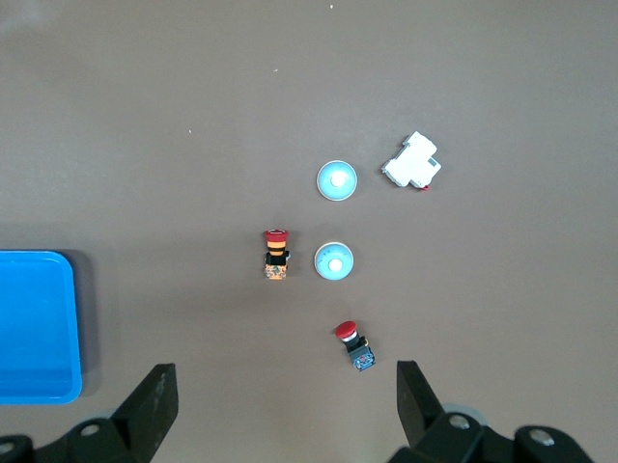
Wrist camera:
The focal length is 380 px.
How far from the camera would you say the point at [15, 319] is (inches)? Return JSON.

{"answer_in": 25.0}

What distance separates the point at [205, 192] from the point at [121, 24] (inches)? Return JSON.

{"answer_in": 11.3}

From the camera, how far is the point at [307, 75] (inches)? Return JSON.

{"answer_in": 23.1}

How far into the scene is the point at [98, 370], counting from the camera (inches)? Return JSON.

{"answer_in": 25.7}

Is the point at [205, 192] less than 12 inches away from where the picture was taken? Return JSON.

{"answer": false}

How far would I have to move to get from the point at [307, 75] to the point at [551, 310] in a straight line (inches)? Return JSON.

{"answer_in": 22.4}

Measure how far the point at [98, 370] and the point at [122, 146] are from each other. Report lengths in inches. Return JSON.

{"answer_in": 15.5}

